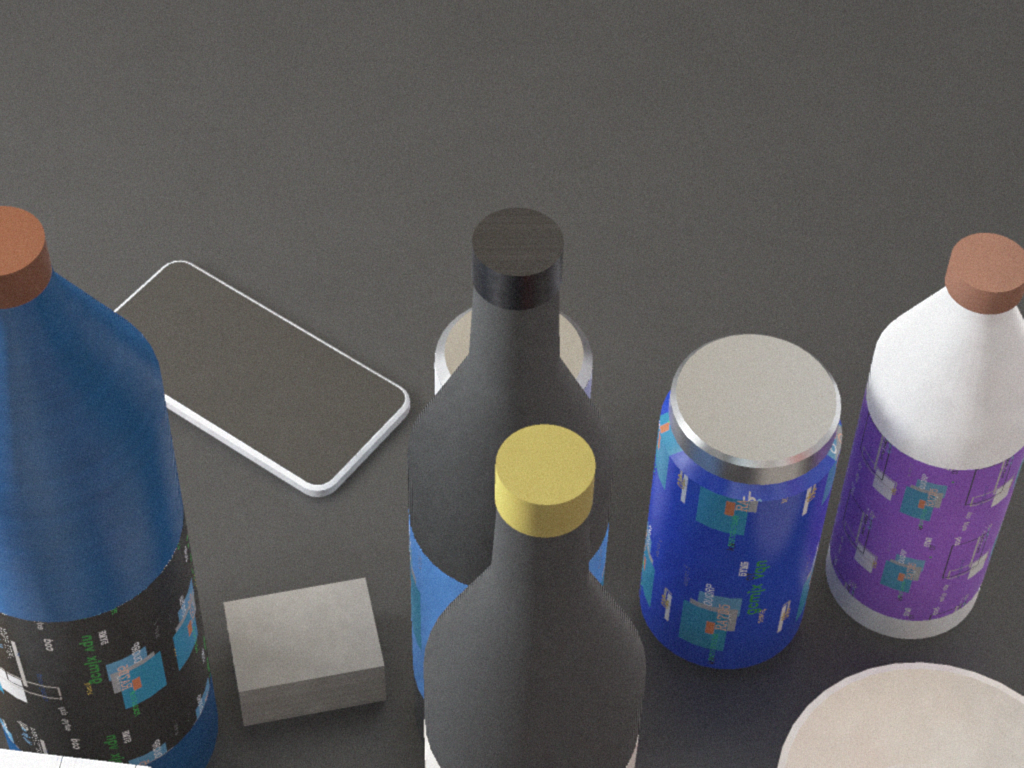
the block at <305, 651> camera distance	94.1 cm.
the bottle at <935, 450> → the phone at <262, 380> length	33.9 cm.
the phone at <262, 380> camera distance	105.7 cm.
